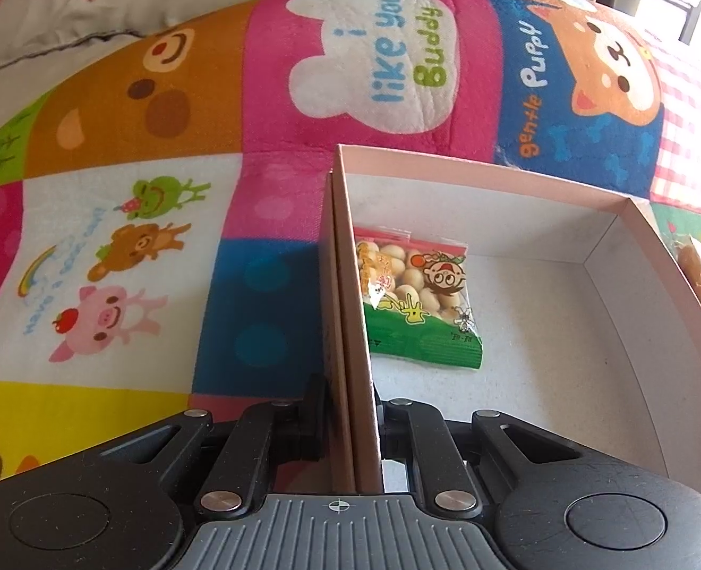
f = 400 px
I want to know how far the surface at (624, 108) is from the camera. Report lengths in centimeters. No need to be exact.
28 cm
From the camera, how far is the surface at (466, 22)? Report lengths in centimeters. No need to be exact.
26 cm
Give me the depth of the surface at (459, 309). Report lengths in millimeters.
189 mm
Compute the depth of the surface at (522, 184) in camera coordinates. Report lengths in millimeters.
198 mm
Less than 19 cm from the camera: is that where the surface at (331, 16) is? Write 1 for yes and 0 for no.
0
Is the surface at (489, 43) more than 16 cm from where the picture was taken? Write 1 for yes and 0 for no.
1
